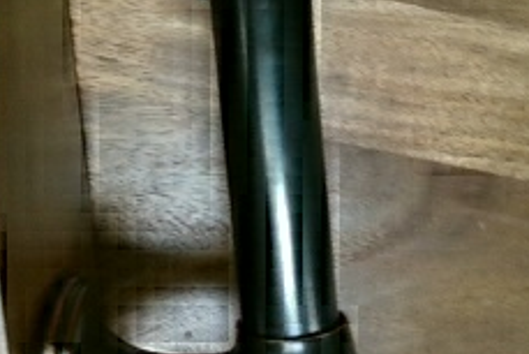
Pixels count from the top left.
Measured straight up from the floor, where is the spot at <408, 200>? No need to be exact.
0 millimetres
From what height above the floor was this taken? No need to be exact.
214 millimetres
